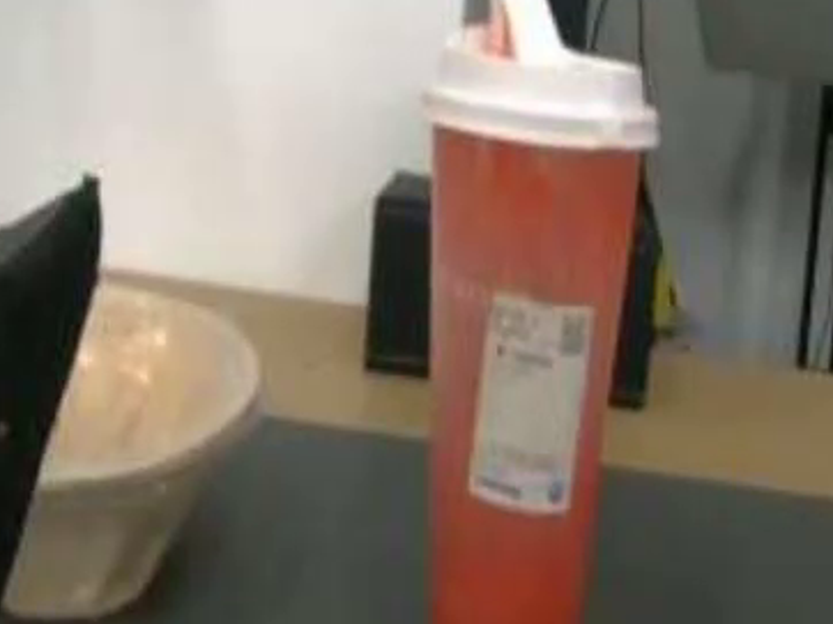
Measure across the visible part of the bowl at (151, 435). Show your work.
Physical span ≈ 15.9 cm
Edges: (93, 618), (193, 304)
Span in pixels = √((193 − 93)² + (618 − 304)²) = 330 px
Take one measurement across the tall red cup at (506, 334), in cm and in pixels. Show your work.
Physical span ≈ 6.7 cm
Edges: (434, 323), (616, 351)
Span in pixels = √((616 − 434)² + (351 − 323)²) = 184 px
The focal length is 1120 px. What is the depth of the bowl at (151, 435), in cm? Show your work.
Distance from the camera = focal length × physical span ÷ span in pixels = 1120 × 15.9 ÷ 330 = 54.0 cm
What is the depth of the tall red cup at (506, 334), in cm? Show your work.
Distance from the camera = focal length × physical span ÷ span in pixels = 1120 × 6.7 ÷ 184 = 40.8 cm
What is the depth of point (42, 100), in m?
0.972
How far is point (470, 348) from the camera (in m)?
0.402
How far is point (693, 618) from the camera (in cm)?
51.3
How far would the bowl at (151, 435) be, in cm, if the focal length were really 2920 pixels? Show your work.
Distance from the camera = focal length × physical span ÷ span in pixels = 2920 × 15.9 ÷ 330 = 140.7 cm
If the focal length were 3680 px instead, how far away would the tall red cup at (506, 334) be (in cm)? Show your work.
Distance from the camera = focal length × physical span ÷ span in pixels = 3680 × 6.7 ÷ 184 = 134.0 cm
